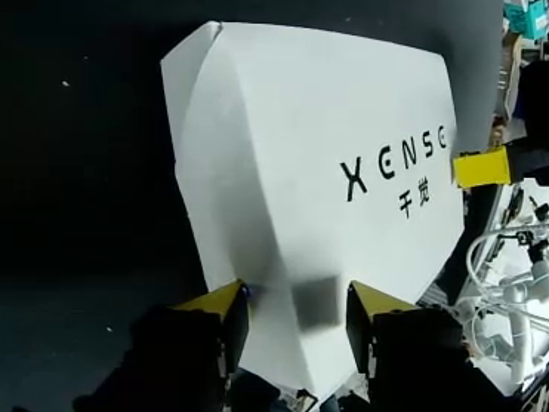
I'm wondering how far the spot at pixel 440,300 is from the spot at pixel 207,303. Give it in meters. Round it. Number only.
1.97
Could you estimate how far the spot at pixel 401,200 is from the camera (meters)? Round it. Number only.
0.15
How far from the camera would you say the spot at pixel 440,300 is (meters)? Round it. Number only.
1.68
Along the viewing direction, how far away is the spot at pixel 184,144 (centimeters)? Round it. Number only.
11
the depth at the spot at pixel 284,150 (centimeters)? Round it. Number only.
10
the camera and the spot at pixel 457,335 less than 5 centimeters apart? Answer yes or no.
no
